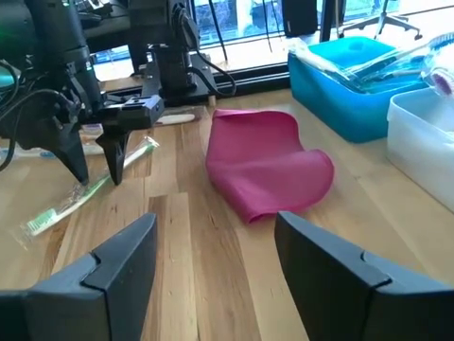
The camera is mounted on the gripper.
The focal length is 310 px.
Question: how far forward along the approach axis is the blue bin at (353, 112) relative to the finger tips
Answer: About 25.2 centimetres.

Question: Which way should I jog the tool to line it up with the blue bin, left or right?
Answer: It's right for the blue bin.

